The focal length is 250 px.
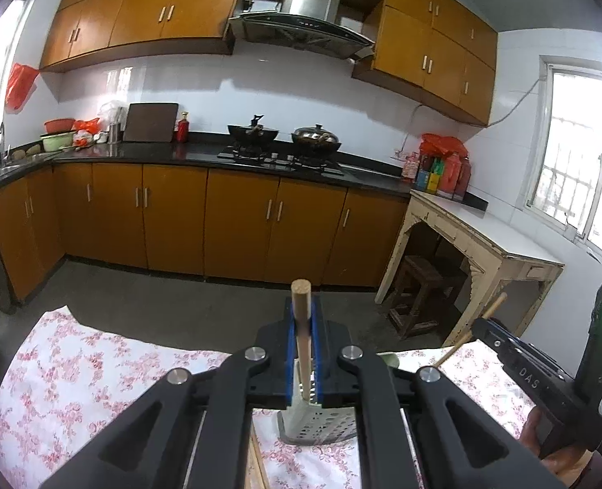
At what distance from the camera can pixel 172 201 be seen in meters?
1.238

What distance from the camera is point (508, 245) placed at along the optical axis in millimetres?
782

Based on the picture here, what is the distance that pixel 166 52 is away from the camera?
1.205 meters

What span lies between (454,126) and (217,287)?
7.837 ft

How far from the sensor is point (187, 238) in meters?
1.357

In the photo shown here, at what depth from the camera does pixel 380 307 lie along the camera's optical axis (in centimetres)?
162.9

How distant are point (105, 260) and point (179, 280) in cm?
57.6

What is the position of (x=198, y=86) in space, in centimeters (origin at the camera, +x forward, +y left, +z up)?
(143.4, 73.8, 113.2)

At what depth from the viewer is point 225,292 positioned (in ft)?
4.901

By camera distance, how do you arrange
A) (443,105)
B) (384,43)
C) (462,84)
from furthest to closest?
(443,105) → (462,84) → (384,43)

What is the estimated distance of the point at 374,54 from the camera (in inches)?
47.02

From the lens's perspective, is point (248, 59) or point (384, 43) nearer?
point (384, 43)

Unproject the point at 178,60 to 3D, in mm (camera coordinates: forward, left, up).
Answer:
(1307, 900, 1342)

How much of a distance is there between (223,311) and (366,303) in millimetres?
937

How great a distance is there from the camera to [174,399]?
0.051m

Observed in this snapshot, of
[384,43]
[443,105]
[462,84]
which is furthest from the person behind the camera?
[443,105]

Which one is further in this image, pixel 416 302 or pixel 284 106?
pixel 284 106

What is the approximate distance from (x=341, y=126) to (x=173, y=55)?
141.6cm

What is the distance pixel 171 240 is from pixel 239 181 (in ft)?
1.780

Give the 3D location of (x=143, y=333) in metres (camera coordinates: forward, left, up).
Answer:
(1.029, 0.795, -0.449)

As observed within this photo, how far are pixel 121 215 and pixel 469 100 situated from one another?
2537 mm

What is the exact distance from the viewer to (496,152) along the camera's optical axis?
1423mm

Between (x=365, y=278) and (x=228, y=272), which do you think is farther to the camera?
(x=365, y=278)
